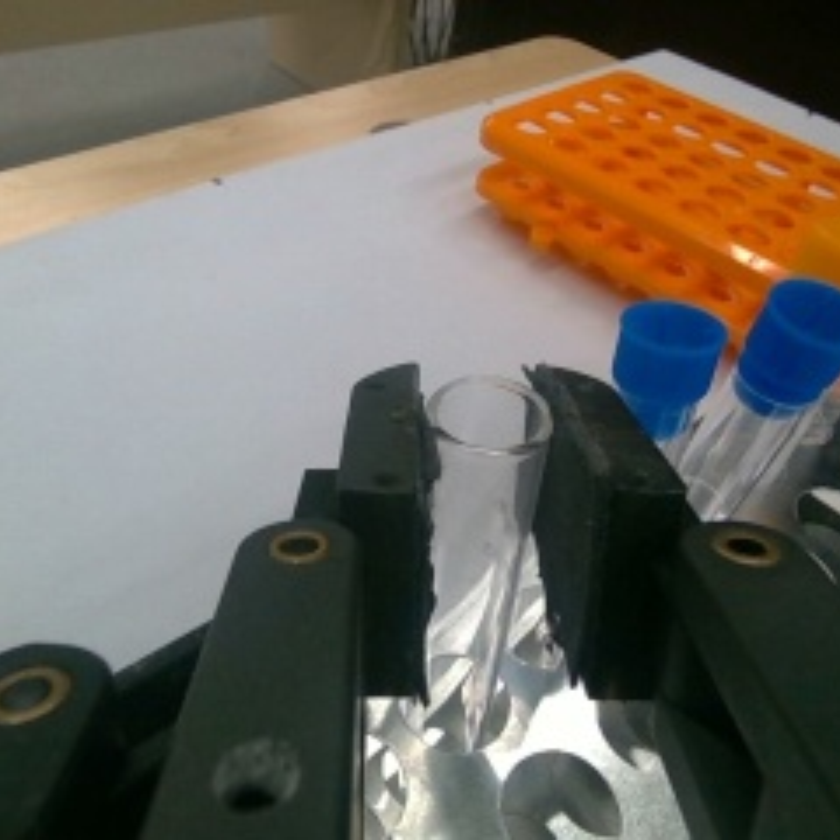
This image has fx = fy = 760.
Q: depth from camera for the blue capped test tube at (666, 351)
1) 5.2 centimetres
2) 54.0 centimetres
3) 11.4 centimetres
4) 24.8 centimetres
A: 3
